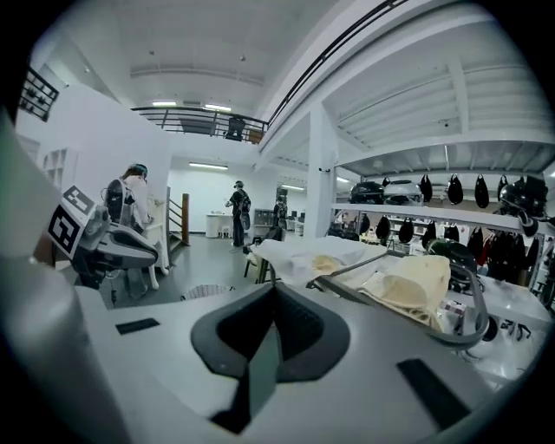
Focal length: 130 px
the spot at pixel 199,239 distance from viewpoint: 360.4 centimeters
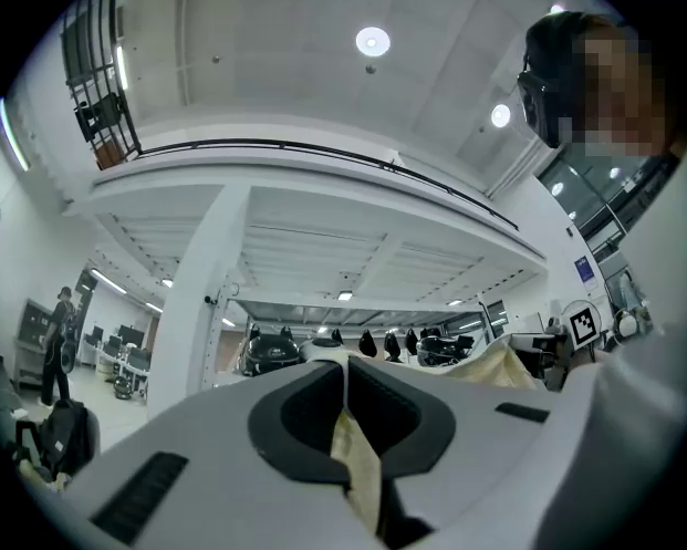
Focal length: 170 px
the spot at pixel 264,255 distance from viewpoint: 222.6 centimeters
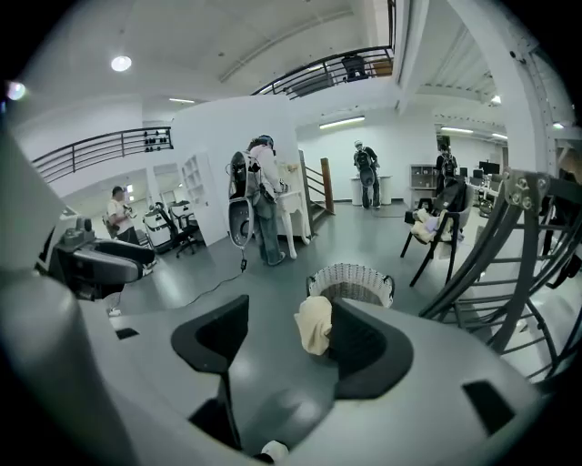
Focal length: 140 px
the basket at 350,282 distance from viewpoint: 77.8 centimeters
